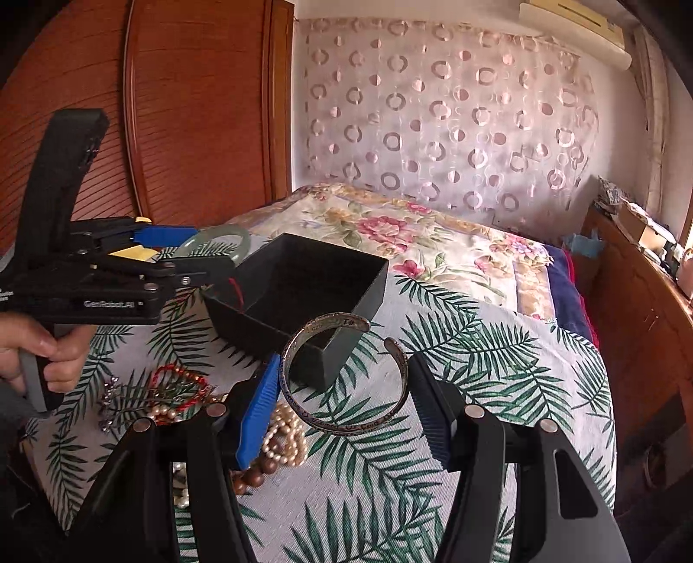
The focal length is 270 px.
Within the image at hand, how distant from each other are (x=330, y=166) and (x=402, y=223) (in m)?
1.25

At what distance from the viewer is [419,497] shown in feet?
0.45

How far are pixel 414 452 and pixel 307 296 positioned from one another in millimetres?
195

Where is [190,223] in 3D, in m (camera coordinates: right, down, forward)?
(-0.632, -0.281, 0.937)

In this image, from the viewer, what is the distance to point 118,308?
0.09 meters

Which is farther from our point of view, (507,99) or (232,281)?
(507,99)

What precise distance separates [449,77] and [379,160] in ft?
2.89

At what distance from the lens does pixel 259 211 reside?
1.12 m

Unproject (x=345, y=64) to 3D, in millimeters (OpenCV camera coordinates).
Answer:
(2, -1752, 1492)

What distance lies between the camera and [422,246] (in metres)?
1.01

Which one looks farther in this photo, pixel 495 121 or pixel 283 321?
pixel 495 121

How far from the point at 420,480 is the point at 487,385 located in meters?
0.11

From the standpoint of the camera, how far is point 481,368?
0.727 feet

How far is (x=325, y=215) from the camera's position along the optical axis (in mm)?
1170

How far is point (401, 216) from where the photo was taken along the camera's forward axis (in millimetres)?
1224

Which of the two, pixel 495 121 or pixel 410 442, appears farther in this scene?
pixel 495 121

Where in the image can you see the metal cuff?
[346, 426]

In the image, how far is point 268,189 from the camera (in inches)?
52.05
